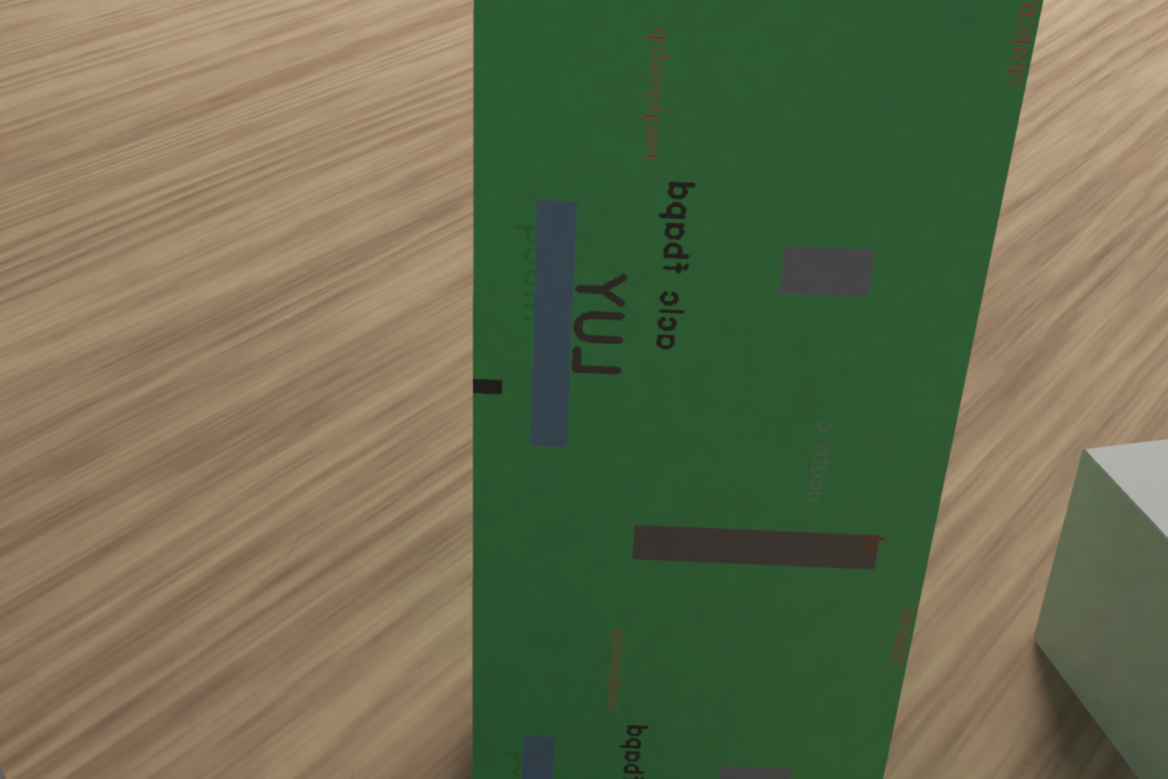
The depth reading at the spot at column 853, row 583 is 22.6 centimetres.
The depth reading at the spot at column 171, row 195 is 55.0 centimetres.
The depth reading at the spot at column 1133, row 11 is 78.8 centimetres.
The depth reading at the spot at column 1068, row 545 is 34.1 centimetres.
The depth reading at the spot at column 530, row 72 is 18.4 centimetres.
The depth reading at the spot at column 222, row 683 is 33.6 centimetres.
